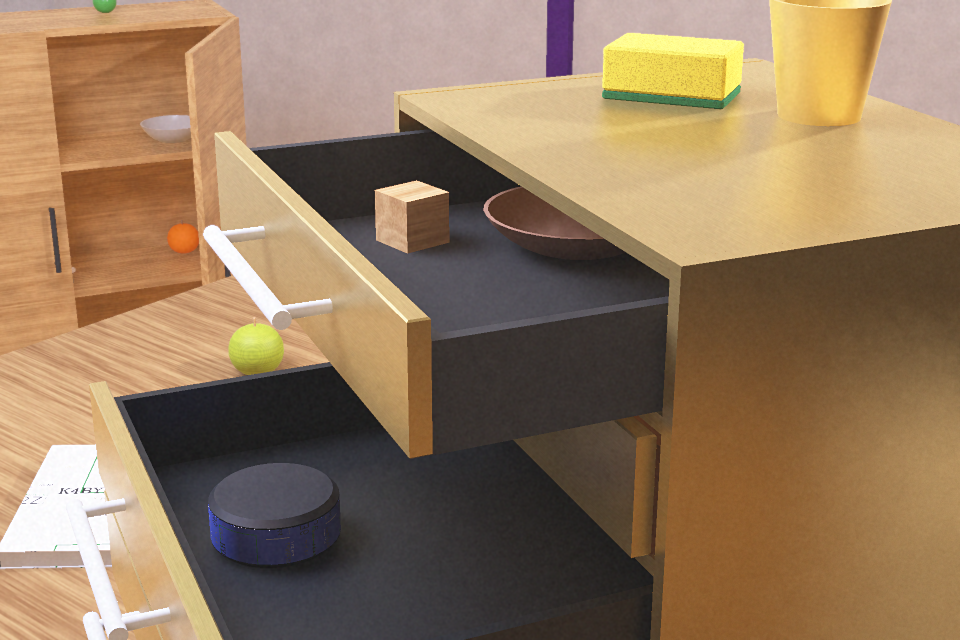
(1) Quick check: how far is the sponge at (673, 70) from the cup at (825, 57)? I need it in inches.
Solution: 4.4
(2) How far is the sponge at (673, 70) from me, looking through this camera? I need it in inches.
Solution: 39.2
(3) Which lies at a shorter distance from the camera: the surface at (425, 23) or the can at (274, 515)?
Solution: can at (274, 515)
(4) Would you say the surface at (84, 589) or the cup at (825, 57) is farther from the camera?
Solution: surface at (84, 589)
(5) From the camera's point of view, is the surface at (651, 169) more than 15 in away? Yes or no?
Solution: yes
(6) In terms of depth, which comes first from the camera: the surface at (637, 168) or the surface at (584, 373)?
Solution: surface at (584, 373)
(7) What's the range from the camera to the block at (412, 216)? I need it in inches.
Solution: 37.6
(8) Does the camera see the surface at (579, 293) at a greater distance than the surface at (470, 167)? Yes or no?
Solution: no
